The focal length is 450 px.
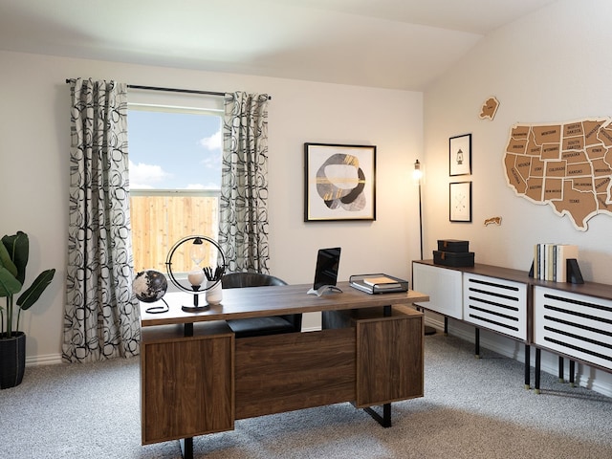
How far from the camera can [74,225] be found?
3764mm

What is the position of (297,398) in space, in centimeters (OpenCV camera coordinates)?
(-5, 95, 255)

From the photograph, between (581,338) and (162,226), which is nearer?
(581,338)

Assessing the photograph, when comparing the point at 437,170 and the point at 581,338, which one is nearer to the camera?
the point at 581,338

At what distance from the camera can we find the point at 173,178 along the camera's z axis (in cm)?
420

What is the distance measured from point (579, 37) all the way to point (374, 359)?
2.77 m

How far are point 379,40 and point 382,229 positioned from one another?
188 centimetres

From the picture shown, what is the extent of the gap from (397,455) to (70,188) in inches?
125

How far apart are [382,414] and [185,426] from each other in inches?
48.3

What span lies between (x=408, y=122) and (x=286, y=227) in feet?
5.96

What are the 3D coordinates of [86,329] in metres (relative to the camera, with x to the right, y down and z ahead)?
(-1.85, 0.84, 3.81)

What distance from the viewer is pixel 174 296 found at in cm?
273

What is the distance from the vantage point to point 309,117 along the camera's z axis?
14.9ft

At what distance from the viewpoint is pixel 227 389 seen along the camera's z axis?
2.38m

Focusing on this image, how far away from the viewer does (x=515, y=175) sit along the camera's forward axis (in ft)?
12.7

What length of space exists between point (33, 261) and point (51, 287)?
0.25 metres

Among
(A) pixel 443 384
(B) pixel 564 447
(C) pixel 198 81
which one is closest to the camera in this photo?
(B) pixel 564 447

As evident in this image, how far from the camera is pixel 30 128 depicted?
3.73 m

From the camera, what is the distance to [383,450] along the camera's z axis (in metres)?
2.46

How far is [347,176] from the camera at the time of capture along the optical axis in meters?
4.69

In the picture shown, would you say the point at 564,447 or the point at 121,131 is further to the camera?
the point at 121,131

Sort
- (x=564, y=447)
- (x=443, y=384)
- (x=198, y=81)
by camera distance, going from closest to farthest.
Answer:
1. (x=564, y=447)
2. (x=443, y=384)
3. (x=198, y=81)

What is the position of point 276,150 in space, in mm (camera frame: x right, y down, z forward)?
(-286, -772, 4434)
